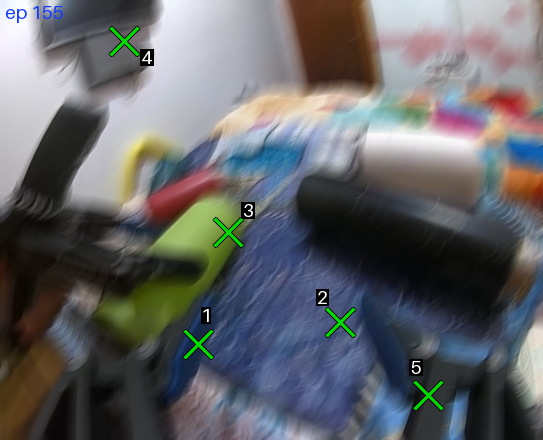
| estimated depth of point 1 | 9.0 cm |
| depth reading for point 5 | 4.6 cm |
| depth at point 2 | 16.8 cm |
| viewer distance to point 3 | 23.4 cm |
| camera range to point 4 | 96.8 cm |
